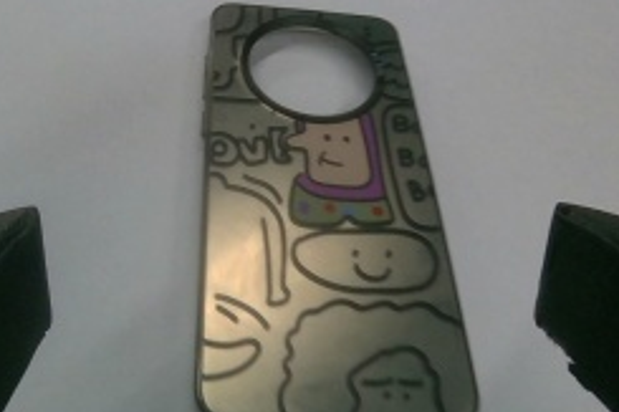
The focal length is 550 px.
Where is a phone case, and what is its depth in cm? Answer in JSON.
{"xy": [332, 352], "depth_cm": 15.4}
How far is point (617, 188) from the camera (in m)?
0.213
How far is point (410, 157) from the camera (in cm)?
19.3
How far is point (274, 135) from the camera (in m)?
0.192
